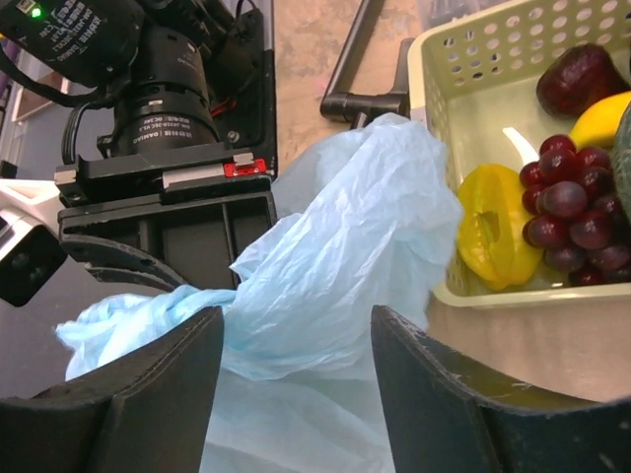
camera to pixel (272, 111) distance pls
Answer in centimeters. Just the number.
Answer: 48.2
Measure the straight-line distance from pixel (192, 30) to pixel (256, 343). Answer in centimeters. Just the number.
Answer: 22.7
Tell me the distance between the camera and pixel (409, 409). Answer in centimeters. Just the number.
Answer: 9.6
What is the depth value of pixel (256, 343) in centimeters? Just the number.
Answer: 15.4
Quick one: how much further out is pixel (192, 30) than pixel (74, 220) in centimeters? Just the number.
Answer: 9.2
From the camera's viewpoint, is pixel (488, 83) closer in than pixel (321, 63)?
Answer: yes
how far between pixel (409, 409) and pixel (321, 63)
Answer in centimeters. Just the number.
Answer: 44.6
